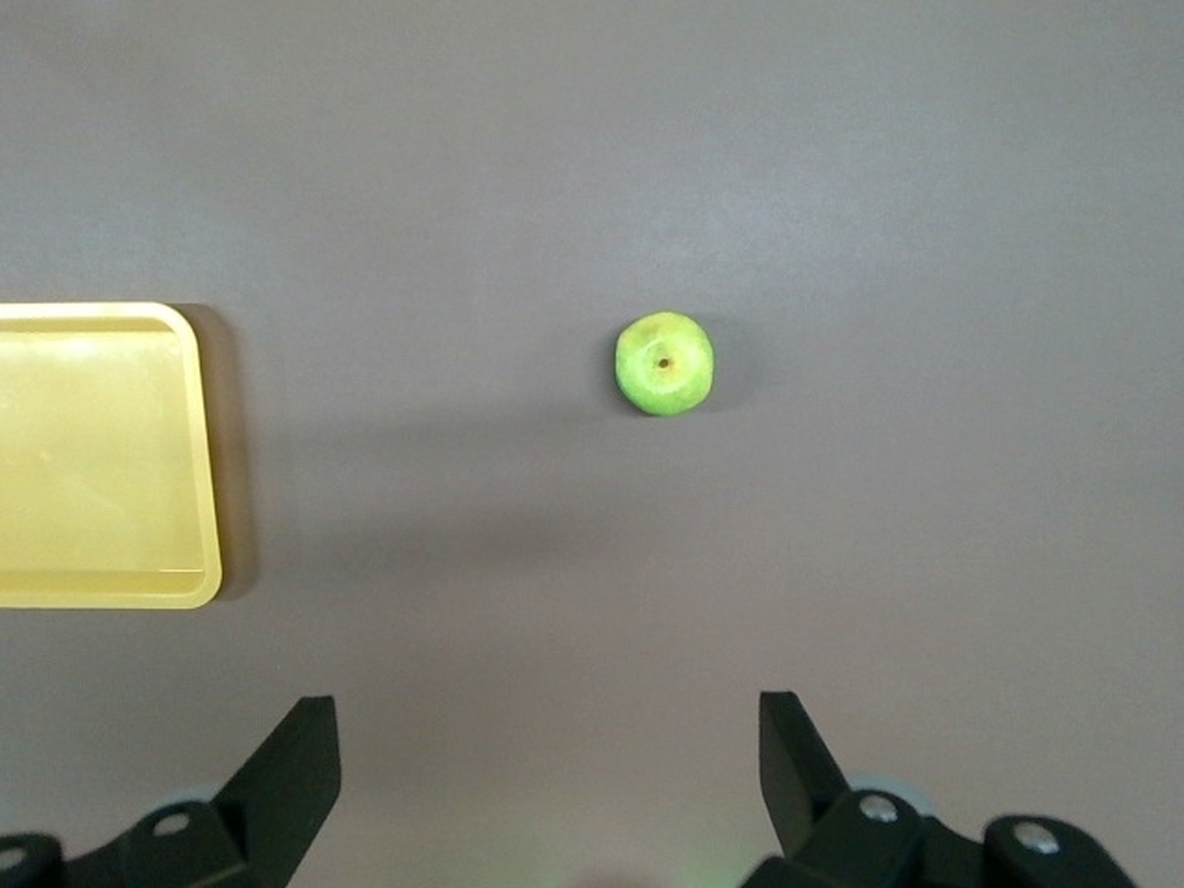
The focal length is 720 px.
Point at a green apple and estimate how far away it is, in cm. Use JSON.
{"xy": [663, 350], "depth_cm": 52.3}
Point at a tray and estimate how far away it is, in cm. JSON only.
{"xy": [108, 526], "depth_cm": 63.6}
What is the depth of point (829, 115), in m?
0.546
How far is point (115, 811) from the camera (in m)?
0.703
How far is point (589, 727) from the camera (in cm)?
65.7
